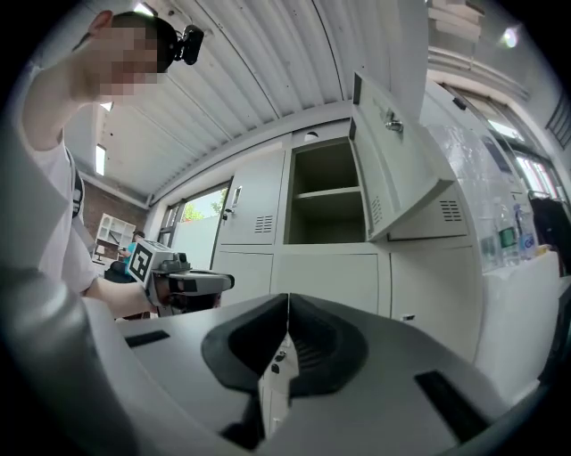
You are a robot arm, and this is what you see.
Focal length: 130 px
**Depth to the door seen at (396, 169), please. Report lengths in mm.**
That's 191 millimeters.

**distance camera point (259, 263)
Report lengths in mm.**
423 millimeters, roughly.

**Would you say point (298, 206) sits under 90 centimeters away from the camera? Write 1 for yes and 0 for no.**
1

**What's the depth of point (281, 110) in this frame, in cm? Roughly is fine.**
It's 123 centimeters away.

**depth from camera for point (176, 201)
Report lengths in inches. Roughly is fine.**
It's roughly 109 inches from the lens.

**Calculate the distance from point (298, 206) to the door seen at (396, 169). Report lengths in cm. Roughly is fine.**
They're about 40 centimeters apart.

